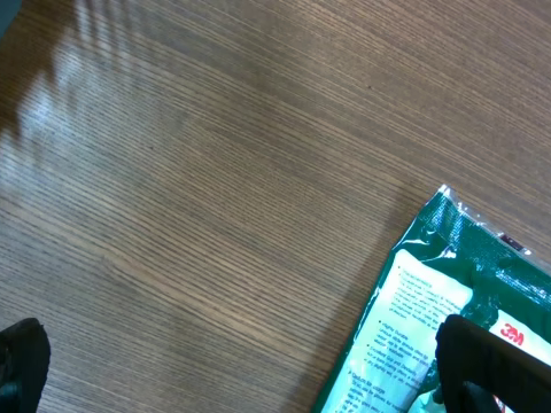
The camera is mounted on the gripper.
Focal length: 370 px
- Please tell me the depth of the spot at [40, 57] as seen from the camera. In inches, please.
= 7.7
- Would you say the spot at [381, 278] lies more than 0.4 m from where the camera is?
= no
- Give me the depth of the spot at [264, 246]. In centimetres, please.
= 21.8
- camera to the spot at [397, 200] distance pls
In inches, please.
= 9.5
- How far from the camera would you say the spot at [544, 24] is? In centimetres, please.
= 27.5
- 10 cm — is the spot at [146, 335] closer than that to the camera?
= no
